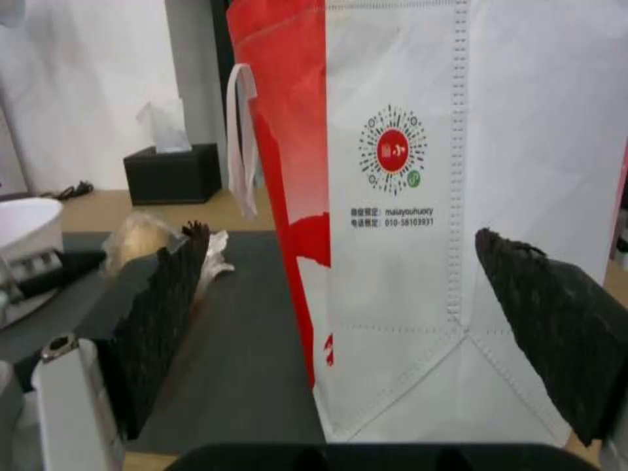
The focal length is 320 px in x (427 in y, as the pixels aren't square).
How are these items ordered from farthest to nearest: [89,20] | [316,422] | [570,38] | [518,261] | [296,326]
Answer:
[89,20] > [296,326] > [316,422] > [570,38] > [518,261]

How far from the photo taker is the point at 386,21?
0.203m

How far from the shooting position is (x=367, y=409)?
0.845ft

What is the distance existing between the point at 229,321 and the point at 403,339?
0.283m

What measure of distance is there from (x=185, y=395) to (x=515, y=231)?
0.334 meters

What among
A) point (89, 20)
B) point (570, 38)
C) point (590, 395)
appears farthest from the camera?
point (89, 20)

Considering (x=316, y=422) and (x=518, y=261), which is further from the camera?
(x=316, y=422)

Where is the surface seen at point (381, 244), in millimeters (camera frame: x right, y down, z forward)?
(48, 5, 231)

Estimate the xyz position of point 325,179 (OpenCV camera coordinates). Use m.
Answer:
(0.008, -0.031, 0.234)

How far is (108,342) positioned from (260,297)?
41.9cm

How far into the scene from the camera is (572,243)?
21.5 centimetres

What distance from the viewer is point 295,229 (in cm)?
26.2

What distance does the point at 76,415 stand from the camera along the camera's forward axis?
6.1 centimetres

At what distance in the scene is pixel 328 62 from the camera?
215 mm

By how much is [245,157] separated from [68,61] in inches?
35.00

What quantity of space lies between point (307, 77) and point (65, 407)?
0.652 ft

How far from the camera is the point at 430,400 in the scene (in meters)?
0.246

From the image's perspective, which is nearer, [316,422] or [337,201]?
[337,201]

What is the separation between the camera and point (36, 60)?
2.906 ft

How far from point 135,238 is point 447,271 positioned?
0.506 m

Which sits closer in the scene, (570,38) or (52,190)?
(570,38)

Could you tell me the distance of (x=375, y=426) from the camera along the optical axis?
0.850 ft

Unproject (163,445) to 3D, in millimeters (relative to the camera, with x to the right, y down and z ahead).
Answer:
(-143, 149, 298)
